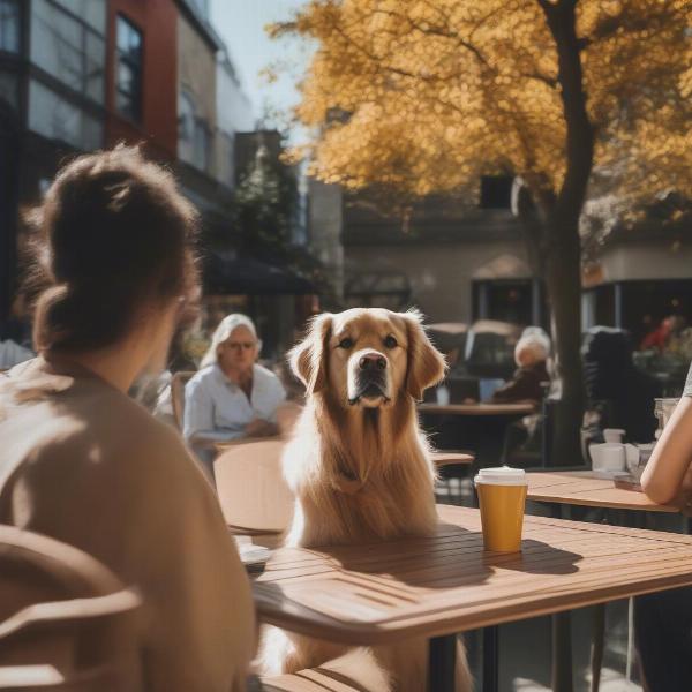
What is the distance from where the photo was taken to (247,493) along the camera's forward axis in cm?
309

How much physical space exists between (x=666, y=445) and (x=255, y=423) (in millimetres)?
3481

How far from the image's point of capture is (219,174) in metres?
17.3

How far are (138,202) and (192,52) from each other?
52.9 feet

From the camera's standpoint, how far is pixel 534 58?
9.04 metres

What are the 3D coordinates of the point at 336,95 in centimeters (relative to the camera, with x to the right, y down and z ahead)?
(-10, -263, 954)

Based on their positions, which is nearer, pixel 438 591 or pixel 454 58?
pixel 438 591

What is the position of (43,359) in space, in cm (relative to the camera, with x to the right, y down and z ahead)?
(-40, 2, 119)

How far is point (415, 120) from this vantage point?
9.55 meters

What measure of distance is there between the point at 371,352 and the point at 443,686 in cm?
118

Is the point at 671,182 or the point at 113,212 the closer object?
the point at 113,212

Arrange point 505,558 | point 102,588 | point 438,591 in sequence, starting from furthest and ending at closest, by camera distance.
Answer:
1. point 505,558
2. point 438,591
3. point 102,588

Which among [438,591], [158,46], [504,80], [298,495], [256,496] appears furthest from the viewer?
[158,46]

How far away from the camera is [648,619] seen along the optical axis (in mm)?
2447

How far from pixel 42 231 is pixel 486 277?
1404cm

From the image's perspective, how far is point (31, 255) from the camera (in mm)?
1246

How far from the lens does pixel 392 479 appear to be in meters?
2.33

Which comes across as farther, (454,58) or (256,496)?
(454,58)

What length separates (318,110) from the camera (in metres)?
9.84

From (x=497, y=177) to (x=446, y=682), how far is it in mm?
9526

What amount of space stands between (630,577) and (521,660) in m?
2.45

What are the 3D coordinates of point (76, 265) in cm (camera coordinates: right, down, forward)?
(-34, -10, 115)

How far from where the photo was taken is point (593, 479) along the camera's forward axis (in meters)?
3.27
